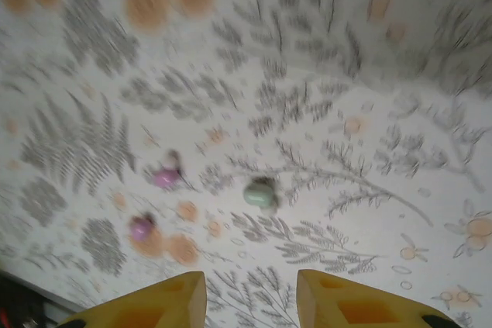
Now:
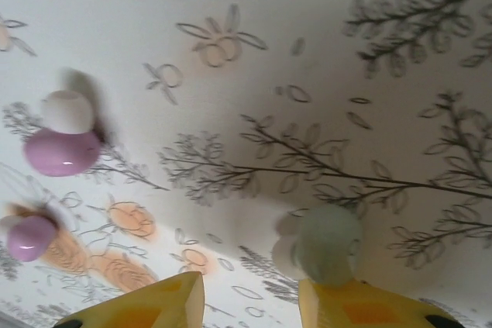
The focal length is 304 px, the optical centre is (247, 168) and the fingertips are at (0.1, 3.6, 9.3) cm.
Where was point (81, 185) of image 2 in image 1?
[167, 198]
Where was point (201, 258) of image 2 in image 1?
[216, 225]
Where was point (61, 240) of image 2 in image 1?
[152, 234]
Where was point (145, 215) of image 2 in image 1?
[193, 207]
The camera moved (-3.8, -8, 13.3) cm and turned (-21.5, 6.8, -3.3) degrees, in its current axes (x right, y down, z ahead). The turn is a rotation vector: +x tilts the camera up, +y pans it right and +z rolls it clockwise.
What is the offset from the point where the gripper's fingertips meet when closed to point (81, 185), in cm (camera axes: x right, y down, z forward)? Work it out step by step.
Match in image 1: (167, 198)
Lens distortion: small
Corrected for the turn = (167, 198) rotated by (21.5, -6.8, 3.3) degrees = (124, 74)
Parallax in y = 74 - 185 = -111 px
Pixels from centre = 74 - 168 = -94 px
Depth = (focal length · move down - pixels from centre · move ahead) / parallax = (304 · (-8) - (-94) · 13.3) / (-111) = (-2432 - (-1250.2)) / (-111) = -1181.8 / (-111) = 10.6 cm
Right of the camera = (x - centre x) · depth / focal length = (81 - 247) · 10.6 / 304 = -5.8 cm
Down from the camera = (y - centre y) · depth / focal length = (185 - 168) · 10.6 / 304 = 0.6 cm
From the fingertips = (right, down, depth) - fingertips = (-5.8, 0.6, 10.6) - (0.1, 3.6, 9.3) = (-5.9, -3.0, 1.3) cm
Between the fingers? no
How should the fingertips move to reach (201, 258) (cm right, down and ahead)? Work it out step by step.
Match in image 1: (216, 225)
Lens distortion: small
Corrected for the turn = (216, 225) rotated by (21.5, -6.8, 3.3) degrees = (178, 106)
Parallax in y = 106 - 258 = -152 px
Pixels from centre = 106 - 168 = -62 px
Depth = (focal length · move down - pixels from centre · move ahead) / parallax = (304 · (-8) - (-62) · 13.3) / (-152) = (-2432 - (-824.6)) / (-152) = -1607.4 / (-152) = 10.6 cm
Right of the camera = (x - centre x) · depth / focal length = (201 - 247) · 10.6 / 304 = -1.6 cm
Down from the camera = (y - centre y) · depth / focal length = (258 - 168) · 10.6 / 304 = 3.1 cm
From the fingertips = (right, down, depth) - fingertips = (-1.6, 3.1, 10.6) - (0.1, 3.6, 9.3) = (-1.7, -0.5, 1.3) cm
Between the fingers? maybe
